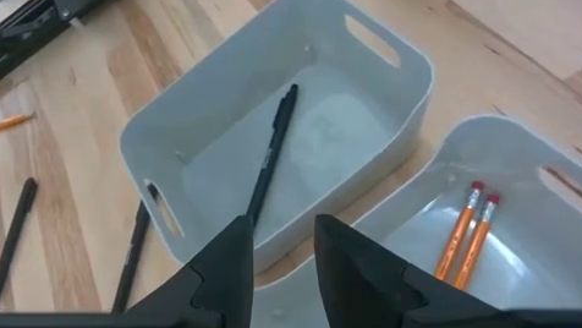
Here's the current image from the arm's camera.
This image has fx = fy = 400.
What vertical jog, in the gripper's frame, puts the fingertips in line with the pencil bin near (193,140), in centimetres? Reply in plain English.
For the arm to point straight at the pencil bin near (193,140), its up/down shift in the gripper frame is 5.0 centimeters down.
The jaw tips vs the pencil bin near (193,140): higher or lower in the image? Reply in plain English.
In the image, the jaw tips appear lower than the pencil bin near (193,140).
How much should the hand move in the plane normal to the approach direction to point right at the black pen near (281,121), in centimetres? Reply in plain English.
Aligning the claw with the black pen near (281,121) in the gripper's frame takes 2.0 centimeters to the right and 3.3 centimeters down.
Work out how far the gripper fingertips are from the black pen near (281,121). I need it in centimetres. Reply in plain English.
The black pen near (281,121) sits 23.6 centimeters from the gripper's fingertips.
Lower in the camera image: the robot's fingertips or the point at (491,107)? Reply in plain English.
The robot's fingertips are lower in the camera image.
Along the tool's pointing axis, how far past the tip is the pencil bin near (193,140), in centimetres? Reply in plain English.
The approach-axis offset between the TCP and the pencil bin near (193,140) is 23.6 centimeters.
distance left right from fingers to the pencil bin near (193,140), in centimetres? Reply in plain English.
Compared with the fingertips, the pencil bin near (193,140) sits off to the side by 5.6 centimeters to the left.
